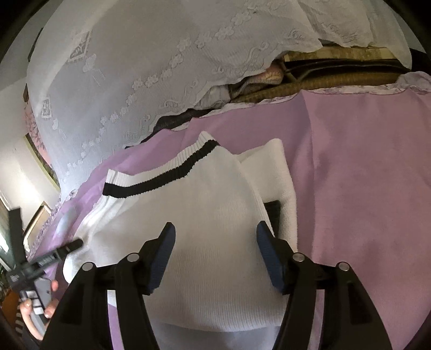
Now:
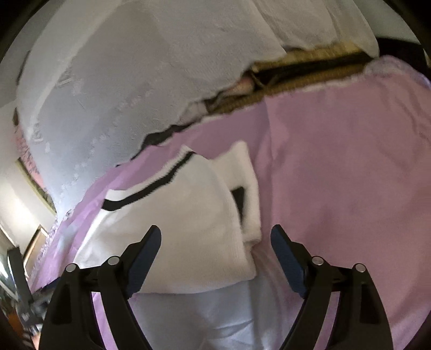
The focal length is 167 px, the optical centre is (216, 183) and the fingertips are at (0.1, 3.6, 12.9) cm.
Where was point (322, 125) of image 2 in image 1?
[366, 135]
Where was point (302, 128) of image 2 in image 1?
[346, 135]
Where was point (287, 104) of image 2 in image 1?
[327, 103]
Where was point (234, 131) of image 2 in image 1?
[264, 125]
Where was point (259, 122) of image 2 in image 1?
[295, 120]
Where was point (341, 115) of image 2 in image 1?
[384, 128]
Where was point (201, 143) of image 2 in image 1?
[224, 133]
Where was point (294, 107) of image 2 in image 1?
[334, 108]
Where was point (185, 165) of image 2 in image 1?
[205, 157]
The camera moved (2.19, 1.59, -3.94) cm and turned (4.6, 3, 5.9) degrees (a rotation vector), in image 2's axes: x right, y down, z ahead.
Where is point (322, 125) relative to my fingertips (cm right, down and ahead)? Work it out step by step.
In image 1: (366, 135)
Lens distortion: too large to triangulate
Depth by eye ≈ 19.4 cm
Right of the camera ≈ 15.1 cm
Down from the camera ≈ -8.3 cm
Offset = (right, down, depth) - fingertips = (15.1, -8.3, 19.4) - (0.1, 3.6, 12.9) = (15.0, -11.9, 6.5) cm
Between the fingers? no
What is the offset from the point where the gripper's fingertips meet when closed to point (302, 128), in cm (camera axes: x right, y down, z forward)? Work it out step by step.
In image 1: (346, 135)
Lens distortion: too large to triangulate
Depth by eye ≈ 20.9 cm
Right of the camera ≈ 12.4 cm
Down from the camera ≈ -8.0 cm
Offset = (right, down, depth) - fingertips = (12.4, -8.0, 20.9) - (0.1, 3.6, 12.9) = (12.3, -11.6, 8.0) cm
Between the fingers? no
